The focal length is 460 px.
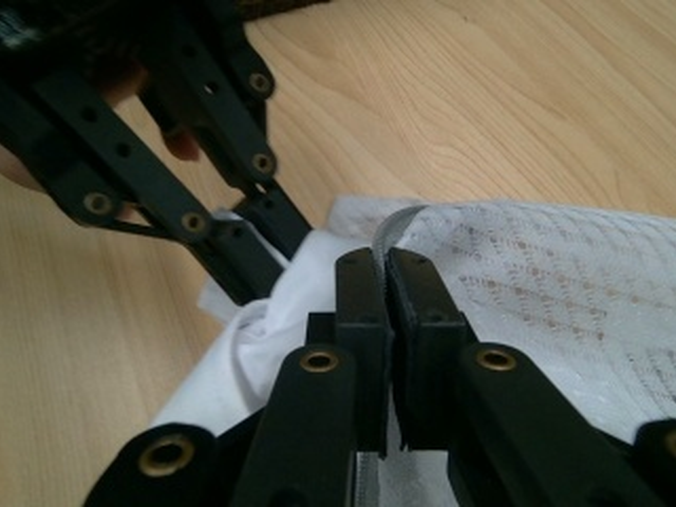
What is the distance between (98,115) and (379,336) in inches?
3.24

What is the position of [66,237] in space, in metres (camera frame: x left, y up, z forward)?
(0.148, 0.009, 0.250)

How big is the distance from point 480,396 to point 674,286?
0.199 meters

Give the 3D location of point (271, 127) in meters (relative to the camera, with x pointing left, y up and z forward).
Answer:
(0.040, 0.076, 0.280)

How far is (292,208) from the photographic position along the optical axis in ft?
0.448

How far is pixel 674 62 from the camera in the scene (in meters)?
0.290

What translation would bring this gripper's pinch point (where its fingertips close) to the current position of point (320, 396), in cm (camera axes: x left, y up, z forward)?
(1.2, -1.3, -5.1)

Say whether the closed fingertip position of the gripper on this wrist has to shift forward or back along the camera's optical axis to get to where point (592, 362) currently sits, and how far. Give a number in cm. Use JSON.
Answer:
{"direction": "forward", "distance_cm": 9.6}

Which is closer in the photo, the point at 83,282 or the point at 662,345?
the point at 662,345

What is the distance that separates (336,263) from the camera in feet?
0.335

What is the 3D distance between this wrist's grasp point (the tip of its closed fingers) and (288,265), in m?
0.025

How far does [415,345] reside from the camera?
7.6cm

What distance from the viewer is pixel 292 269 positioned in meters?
0.119

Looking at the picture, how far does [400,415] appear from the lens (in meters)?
0.081

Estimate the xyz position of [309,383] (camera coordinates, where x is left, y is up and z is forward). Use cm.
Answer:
(0.4, -1.8, 6.4)

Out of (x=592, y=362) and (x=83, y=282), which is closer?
(x=592, y=362)

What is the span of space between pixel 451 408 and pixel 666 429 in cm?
3.0

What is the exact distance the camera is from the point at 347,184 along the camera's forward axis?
0.258 metres

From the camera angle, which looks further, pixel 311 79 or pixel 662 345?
pixel 311 79

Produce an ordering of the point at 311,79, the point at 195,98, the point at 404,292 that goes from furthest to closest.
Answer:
the point at 311,79 → the point at 195,98 → the point at 404,292

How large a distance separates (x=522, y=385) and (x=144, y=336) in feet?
0.658

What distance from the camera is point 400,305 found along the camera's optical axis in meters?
0.086

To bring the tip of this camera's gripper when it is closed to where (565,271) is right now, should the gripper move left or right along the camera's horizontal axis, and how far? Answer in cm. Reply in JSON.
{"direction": "right", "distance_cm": 9.4}

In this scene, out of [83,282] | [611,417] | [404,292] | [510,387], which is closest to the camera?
[510,387]

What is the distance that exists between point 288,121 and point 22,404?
0.661ft

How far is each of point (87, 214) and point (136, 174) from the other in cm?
1.5

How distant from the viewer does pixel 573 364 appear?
0.208 meters
